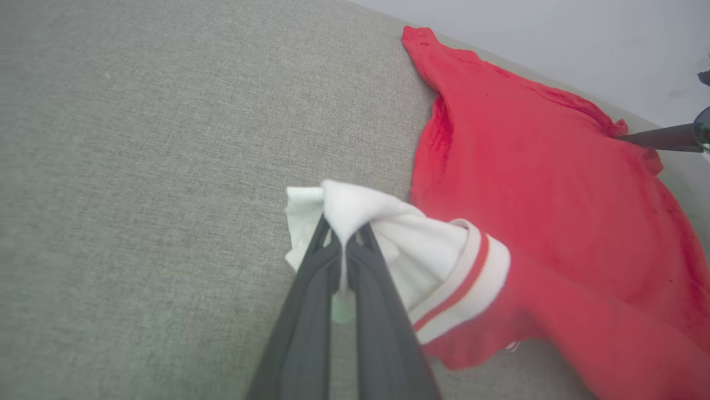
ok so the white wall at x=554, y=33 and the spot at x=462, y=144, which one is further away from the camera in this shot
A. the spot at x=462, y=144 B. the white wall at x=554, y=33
B
